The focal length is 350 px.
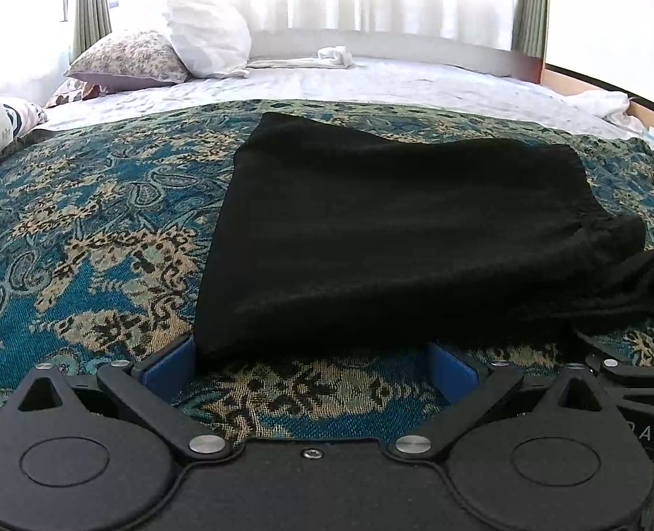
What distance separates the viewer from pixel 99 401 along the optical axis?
7.8cm

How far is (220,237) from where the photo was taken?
0.611 feet

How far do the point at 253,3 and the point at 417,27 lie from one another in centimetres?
79.1

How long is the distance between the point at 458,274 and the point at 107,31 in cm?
186.7

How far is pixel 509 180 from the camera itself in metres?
0.249

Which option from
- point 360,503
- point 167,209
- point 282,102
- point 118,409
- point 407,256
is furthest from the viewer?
point 282,102

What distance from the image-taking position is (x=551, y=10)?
1094 mm

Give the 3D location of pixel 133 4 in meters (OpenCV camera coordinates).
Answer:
(-0.927, -1.272, 1.154)

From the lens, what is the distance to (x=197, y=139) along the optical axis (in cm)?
39.2

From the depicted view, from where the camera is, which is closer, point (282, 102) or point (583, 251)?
point (583, 251)

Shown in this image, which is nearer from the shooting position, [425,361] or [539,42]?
[425,361]

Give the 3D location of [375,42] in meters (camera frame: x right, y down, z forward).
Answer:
(0.241, -1.046, 1.407)

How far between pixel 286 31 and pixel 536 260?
1.641 m

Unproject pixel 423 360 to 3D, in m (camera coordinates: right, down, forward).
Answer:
(0.042, 0.041, 0.144)

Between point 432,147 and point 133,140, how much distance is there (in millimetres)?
394

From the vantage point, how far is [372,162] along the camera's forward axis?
0.842 feet

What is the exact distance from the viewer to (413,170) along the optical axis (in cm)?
25.4

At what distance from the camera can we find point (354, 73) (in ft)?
3.160

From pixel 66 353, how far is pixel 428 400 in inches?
6.84

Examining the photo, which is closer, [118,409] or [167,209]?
[118,409]

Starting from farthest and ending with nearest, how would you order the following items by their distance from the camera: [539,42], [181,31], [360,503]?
[539,42] → [181,31] → [360,503]

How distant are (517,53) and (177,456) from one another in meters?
2.051

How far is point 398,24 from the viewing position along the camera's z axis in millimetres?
1358
